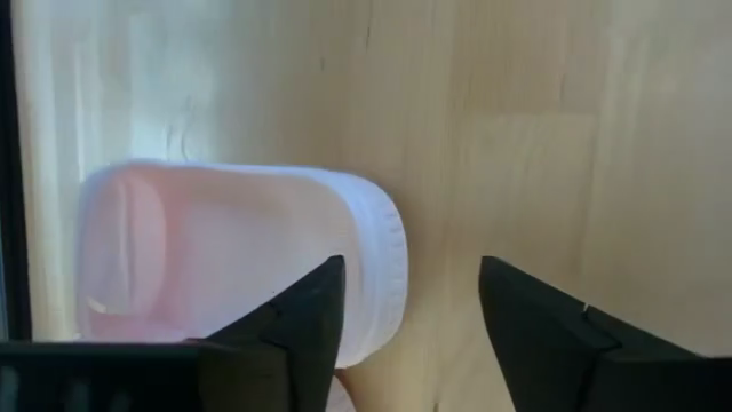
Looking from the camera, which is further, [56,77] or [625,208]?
[56,77]

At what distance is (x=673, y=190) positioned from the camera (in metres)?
0.099

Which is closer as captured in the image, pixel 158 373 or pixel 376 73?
pixel 158 373

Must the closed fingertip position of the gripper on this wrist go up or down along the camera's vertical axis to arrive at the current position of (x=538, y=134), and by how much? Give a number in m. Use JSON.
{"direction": "up", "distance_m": 0.043}

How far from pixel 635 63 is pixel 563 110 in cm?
2.1

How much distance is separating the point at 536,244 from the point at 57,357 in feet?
0.386

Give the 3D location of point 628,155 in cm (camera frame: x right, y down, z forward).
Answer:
(7.3, -1.6, 10.4)

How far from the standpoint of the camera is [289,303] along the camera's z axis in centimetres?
7.4

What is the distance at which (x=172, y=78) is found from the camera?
22.5cm

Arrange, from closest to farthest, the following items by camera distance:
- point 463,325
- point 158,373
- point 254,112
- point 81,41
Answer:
point 158,373 < point 463,325 < point 254,112 < point 81,41

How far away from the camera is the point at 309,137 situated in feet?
0.552

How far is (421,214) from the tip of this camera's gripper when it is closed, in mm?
36

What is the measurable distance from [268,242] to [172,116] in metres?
0.119

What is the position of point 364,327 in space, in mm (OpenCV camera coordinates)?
(-2, 44, 140)

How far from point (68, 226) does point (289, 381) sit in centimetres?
37.1

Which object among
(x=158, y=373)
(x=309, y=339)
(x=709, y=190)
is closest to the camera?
(x=158, y=373)

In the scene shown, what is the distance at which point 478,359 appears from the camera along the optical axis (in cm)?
13.0

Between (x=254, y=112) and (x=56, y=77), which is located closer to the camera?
(x=254, y=112)

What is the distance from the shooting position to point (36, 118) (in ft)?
1.173

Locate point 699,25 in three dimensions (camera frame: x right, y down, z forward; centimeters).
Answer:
(8.5, -4.8, 9.5)

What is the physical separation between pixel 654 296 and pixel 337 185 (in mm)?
107

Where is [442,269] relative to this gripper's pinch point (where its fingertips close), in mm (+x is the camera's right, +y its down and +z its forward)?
(17, 3, 27)

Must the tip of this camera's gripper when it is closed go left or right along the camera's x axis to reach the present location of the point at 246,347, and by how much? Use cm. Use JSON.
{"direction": "left", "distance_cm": 2.9}

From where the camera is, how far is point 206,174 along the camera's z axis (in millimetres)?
187

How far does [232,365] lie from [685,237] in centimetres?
11.5

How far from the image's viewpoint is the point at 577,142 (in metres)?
0.111

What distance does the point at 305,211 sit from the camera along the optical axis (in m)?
0.155
